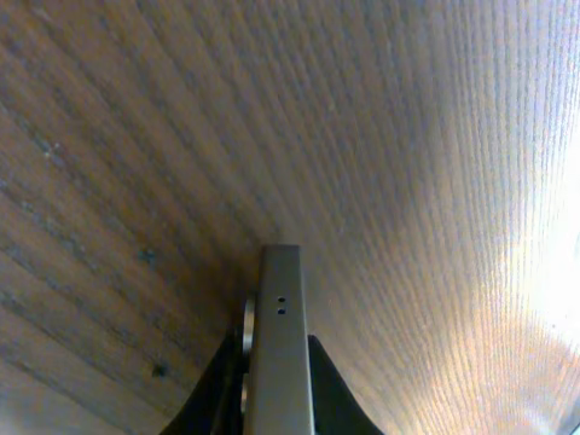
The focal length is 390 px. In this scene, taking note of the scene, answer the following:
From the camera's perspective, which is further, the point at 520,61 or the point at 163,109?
the point at 520,61

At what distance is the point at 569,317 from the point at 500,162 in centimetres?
21.1

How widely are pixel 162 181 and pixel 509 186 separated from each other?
0.122 meters

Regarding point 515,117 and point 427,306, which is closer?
point 515,117

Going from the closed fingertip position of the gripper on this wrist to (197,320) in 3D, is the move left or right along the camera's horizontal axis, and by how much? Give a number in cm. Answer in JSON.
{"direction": "left", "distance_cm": 1.8}

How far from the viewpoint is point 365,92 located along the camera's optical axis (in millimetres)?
85

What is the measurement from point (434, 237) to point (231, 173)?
0.078 meters

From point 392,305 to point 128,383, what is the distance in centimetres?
8.4

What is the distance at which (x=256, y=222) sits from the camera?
8.4cm

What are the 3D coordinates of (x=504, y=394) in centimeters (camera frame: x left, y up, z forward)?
(-14.7, -12.1, 26.9)

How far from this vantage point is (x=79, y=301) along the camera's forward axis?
0.070m

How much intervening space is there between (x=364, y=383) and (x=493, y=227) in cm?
7.5

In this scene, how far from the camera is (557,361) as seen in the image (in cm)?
31.8

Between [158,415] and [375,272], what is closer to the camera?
[158,415]

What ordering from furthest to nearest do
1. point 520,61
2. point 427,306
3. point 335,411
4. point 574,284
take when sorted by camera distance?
point 574,284
point 427,306
point 520,61
point 335,411

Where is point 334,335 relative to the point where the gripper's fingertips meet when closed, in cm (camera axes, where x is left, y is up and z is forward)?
(-1.7, -0.2, 2.5)

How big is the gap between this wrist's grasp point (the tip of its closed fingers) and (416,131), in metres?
0.066

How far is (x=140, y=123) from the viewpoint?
0.062m

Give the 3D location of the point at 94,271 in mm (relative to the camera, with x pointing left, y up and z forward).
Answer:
(35, -10, 69)

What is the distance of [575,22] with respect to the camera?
0.116m

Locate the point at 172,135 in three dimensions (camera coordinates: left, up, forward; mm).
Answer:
(20, 14, 66)

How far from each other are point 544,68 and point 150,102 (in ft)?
0.381

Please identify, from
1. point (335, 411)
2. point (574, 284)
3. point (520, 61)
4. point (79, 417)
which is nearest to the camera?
point (335, 411)

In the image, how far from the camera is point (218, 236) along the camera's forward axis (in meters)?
0.080

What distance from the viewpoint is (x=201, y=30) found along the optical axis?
0.061 m

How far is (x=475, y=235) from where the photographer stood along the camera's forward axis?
0.141 metres

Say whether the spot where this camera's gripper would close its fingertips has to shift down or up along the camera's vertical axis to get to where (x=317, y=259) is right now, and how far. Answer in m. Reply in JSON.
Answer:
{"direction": "up", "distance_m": 0.023}
